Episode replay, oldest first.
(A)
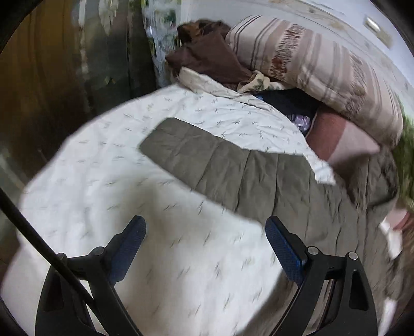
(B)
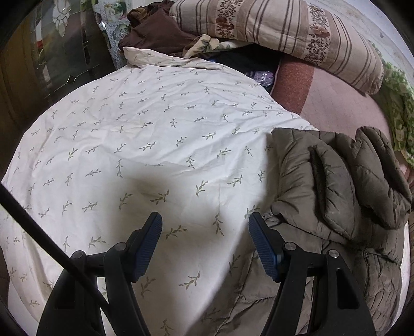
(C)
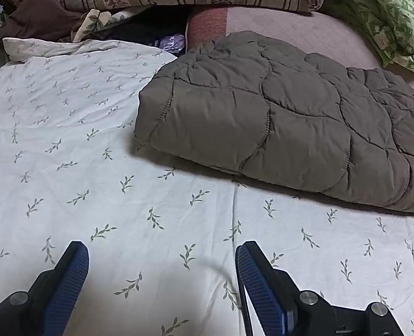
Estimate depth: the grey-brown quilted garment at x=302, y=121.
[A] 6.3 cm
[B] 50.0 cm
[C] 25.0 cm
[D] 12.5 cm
[C]
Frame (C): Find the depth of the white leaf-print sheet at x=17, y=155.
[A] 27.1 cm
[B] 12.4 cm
[A]
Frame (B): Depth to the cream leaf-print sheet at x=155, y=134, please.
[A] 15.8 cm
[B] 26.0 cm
[B]
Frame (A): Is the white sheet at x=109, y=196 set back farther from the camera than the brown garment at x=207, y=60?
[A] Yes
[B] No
[B]
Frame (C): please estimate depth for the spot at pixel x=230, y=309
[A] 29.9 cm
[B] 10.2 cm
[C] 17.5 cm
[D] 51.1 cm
[C]
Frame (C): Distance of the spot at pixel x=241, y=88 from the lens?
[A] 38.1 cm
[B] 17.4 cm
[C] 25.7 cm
[C]
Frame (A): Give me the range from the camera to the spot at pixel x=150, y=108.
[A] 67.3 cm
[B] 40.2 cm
[B]
